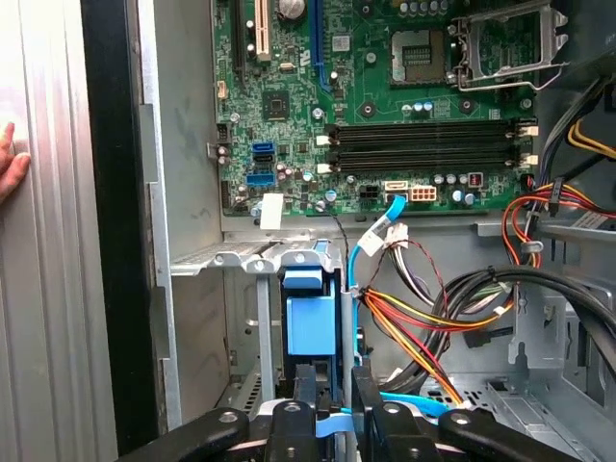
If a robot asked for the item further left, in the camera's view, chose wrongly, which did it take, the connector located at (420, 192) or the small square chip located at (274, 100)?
the connector
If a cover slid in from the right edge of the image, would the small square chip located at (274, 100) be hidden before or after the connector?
after
